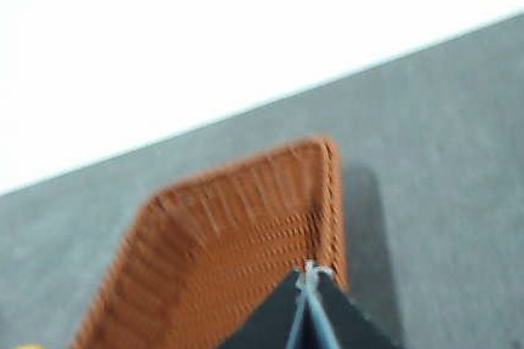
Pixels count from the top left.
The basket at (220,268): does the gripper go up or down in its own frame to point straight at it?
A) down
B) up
A
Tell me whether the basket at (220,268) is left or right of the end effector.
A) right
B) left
B
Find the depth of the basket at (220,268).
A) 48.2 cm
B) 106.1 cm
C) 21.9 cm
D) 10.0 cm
A
